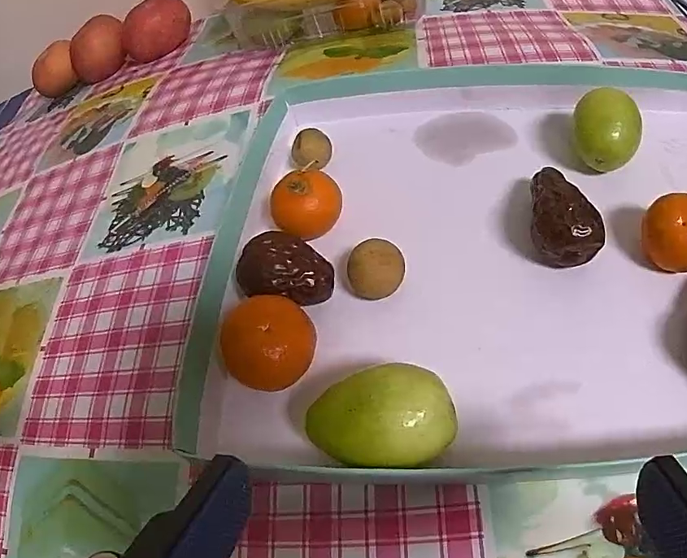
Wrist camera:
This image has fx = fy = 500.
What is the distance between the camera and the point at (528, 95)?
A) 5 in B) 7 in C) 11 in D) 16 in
C
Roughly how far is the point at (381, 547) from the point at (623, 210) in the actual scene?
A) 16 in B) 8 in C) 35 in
B
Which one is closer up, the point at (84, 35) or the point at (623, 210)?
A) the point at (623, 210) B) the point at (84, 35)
A
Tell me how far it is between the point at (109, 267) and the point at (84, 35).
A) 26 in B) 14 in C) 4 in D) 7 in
B
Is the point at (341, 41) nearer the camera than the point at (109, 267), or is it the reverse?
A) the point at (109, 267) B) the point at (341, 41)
A
